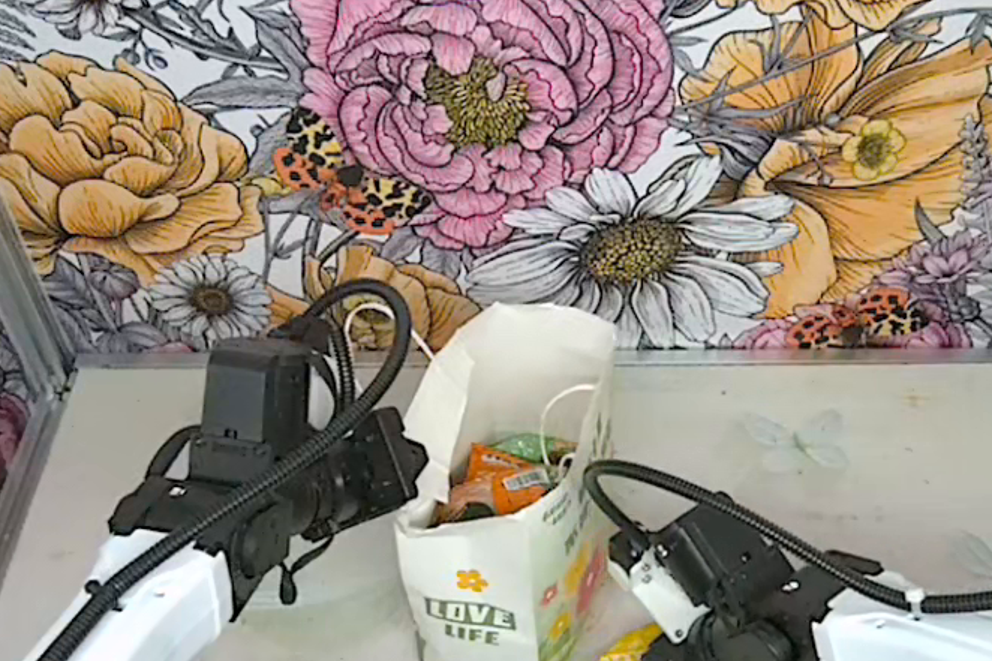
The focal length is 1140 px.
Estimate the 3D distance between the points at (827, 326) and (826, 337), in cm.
1.6
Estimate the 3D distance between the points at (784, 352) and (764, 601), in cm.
65.1
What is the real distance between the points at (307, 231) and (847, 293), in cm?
57.1
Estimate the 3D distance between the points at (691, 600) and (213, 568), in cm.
33.5
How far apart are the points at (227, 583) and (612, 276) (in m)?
0.691
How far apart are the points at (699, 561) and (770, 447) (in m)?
0.432
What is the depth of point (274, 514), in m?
0.638
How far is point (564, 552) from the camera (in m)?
0.858
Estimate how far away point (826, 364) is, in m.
1.283
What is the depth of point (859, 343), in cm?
127.9
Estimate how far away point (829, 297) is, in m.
1.224
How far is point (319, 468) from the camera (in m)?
0.731
